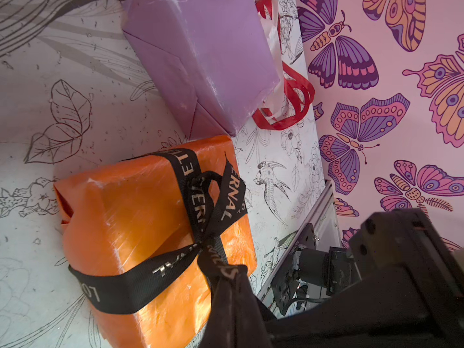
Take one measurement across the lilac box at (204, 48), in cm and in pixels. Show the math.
Real span ≈ 14.3 cm
Edge pixels: (147, 72), (262, 26)
Span in the image = √((262 − 147)² + (72 − 26)²) = 124 px
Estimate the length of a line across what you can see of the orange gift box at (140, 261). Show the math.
Real span ≈ 14.7 cm
Edge pixels: (76, 279), (251, 232)
Span in the image = √((251 − 76)² + (279 − 232)²) = 181 px
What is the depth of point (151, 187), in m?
0.147
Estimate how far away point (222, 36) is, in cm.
21.3
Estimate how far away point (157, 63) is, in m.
0.215
